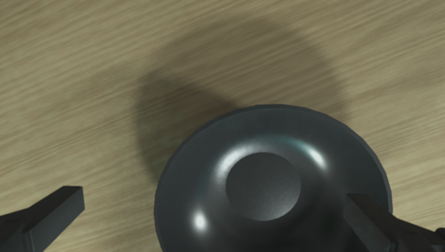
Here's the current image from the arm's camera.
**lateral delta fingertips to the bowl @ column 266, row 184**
4.5 cm right

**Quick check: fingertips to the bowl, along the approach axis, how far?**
13.6 cm

